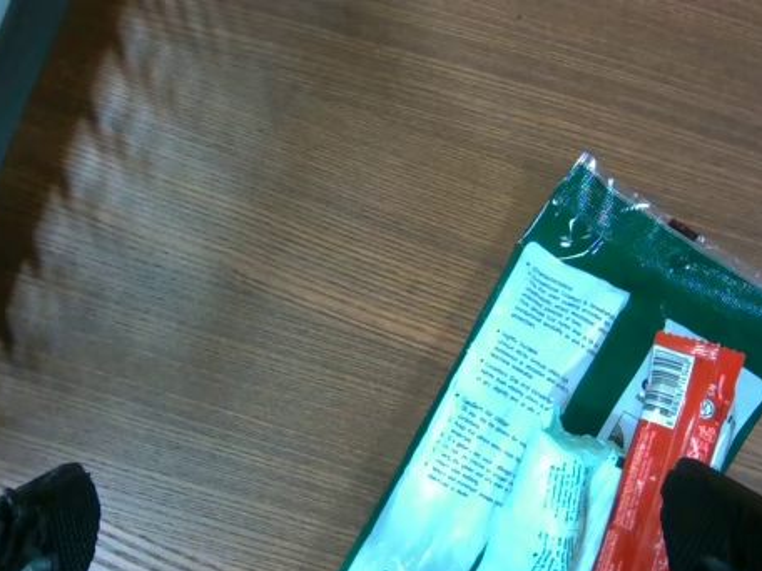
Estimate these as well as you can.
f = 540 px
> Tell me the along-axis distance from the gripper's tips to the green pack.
16 cm
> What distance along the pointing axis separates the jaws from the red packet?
11 cm
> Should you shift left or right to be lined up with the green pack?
Right
